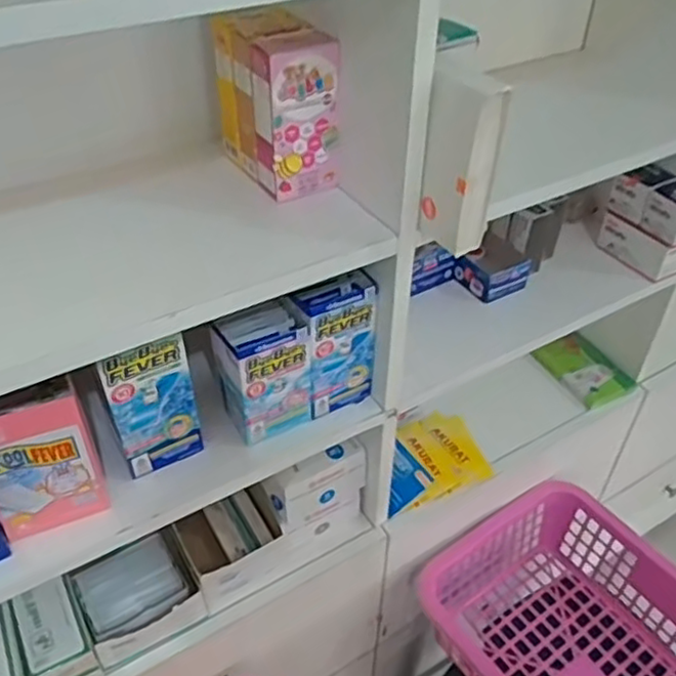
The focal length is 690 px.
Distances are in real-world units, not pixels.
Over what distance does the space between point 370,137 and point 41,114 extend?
30.4 centimetres

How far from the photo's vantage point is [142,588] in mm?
762

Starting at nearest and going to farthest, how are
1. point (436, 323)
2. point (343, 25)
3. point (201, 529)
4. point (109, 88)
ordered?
point (343, 25), point (109, 88), point (201, 529), point (436, 323)

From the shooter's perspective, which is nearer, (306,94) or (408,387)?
(306,94)

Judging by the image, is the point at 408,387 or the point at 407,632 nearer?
the point at 407,632

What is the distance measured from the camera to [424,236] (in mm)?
596

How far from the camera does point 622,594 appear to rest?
1.00 m

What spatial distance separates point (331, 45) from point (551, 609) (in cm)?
85.5

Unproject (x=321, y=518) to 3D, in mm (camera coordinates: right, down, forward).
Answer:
(-21, 220, 838)

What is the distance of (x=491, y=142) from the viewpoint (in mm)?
510

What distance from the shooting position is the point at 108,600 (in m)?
0.75

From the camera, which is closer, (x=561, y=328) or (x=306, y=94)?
(x=306, y=94)

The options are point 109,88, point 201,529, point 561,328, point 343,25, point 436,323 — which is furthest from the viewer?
point 436,323

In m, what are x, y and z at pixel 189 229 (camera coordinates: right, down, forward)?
(-0.141, -0.103, 0.653)

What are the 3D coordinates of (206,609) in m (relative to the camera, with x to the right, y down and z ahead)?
(-0.148, 0.305, 0.771)

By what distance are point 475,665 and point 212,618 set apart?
33.2cm

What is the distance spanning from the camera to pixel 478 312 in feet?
3.61

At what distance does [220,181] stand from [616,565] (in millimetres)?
783

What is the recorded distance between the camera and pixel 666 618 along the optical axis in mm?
953

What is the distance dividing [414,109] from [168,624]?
22.77 inches

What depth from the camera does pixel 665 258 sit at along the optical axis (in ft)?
2.90

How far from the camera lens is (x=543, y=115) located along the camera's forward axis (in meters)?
1.06

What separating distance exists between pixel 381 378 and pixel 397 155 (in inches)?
10.15
